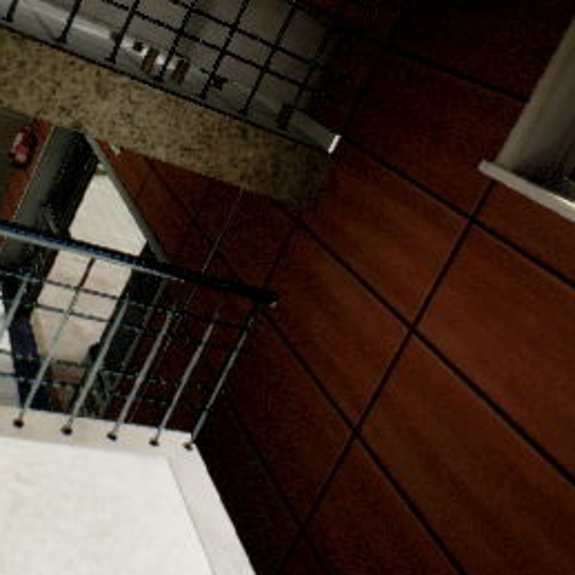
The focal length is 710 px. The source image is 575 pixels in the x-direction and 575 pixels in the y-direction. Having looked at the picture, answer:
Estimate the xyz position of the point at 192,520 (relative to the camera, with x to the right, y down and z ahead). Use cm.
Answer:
(-47, 103, 360)

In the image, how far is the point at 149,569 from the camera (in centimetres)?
321

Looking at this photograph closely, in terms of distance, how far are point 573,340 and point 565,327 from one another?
0.05m

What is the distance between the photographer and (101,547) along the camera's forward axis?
10.4 ft

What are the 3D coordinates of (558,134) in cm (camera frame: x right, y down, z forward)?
(101, -60, 275)

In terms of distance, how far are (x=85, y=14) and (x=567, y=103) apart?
203 centimetres

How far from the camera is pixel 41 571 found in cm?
290

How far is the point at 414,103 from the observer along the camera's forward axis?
3.24m

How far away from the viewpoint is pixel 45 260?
7693 mm

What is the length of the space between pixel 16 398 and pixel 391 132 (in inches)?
186

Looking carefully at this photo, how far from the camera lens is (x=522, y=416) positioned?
8.52ft

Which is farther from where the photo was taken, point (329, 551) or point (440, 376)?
point (329, 551)

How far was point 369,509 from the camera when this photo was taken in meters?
3.06

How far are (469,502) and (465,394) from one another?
13.6 inches

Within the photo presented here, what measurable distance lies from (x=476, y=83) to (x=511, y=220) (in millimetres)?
640

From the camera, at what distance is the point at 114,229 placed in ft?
42.8

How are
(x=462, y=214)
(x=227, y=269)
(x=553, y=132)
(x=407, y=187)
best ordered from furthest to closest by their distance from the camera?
(x=227, y=269)
(x=407, y=187)
(x=462, y=214)
(x=553, y=132)

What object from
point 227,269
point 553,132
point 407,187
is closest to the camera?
point 553,132

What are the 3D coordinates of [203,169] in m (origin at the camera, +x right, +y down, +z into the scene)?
(-0.40, -0.56, 3.26)

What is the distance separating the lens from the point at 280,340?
370 cm

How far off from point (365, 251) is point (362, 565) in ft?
4.00

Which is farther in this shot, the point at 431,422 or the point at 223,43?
the point at 223,43

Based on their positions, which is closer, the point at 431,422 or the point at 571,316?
the point at 571,316
